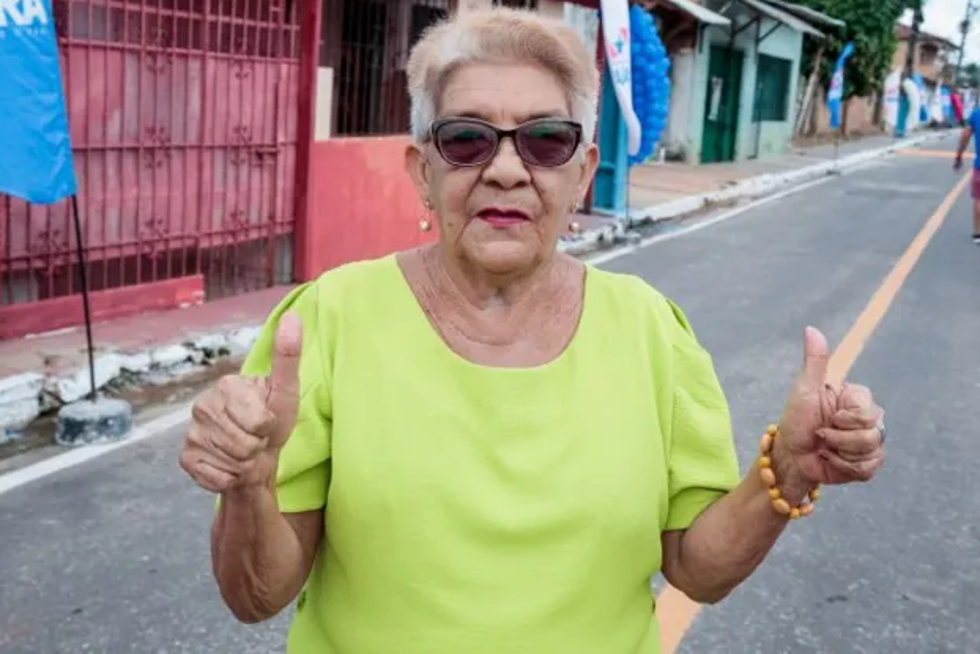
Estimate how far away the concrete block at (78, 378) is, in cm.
541.0
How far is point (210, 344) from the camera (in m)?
6.36
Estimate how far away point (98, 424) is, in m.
4.94
